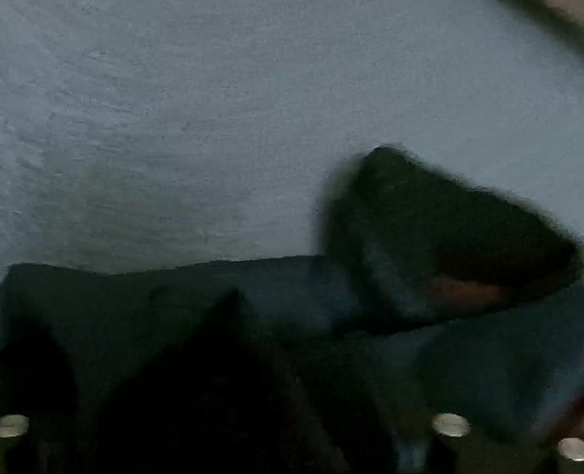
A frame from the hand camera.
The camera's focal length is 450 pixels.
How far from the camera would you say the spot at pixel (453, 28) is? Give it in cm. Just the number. 32.2
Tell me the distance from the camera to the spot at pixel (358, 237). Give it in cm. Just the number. 18.9
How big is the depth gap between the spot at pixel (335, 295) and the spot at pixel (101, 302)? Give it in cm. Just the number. 4.4
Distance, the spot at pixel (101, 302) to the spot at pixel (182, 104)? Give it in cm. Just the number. 9.5
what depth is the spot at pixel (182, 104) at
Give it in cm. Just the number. 18.8
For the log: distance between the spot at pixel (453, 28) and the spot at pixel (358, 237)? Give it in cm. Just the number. 24.0
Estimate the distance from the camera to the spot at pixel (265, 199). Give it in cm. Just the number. 19.2
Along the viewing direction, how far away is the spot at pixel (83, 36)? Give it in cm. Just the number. 17.7
